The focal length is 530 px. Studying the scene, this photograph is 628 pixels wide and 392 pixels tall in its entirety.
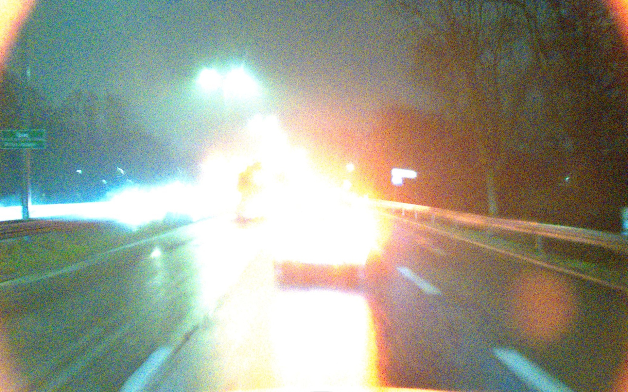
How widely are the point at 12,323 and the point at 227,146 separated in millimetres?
36851

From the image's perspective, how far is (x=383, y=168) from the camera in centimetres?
3968

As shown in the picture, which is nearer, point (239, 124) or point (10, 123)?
point (10, 123)

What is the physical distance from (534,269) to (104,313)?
864 centimetres

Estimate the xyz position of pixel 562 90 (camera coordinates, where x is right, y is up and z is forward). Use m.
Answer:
(8.53, 3.41, 18.51)

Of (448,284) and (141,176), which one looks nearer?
(448,284)

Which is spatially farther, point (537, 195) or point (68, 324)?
point (537, 195)

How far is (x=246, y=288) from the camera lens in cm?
848

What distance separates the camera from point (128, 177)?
62402mm

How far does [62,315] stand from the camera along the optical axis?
639cm

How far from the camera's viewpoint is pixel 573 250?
15.4 m

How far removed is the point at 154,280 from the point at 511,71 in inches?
504

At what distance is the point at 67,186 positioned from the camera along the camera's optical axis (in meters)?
12.8

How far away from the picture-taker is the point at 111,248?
1386 cm

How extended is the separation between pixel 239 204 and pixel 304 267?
18.9 m

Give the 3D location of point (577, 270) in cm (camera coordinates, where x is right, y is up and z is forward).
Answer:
(530, -153, 1083)

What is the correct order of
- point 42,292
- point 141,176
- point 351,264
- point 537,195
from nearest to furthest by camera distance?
point 42,292, point 351,264, point 537,195, point 141,176

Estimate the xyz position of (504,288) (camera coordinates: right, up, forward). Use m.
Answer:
(3.09, -1.53, 8.81)

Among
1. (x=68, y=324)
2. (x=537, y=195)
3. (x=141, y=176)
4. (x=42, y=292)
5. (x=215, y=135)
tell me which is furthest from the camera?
(x=141, y=176)

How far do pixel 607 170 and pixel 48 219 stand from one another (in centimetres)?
1821

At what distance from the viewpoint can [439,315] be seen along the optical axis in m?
6.74

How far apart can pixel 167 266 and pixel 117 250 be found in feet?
9.91

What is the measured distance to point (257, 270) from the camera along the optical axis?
34.2ft
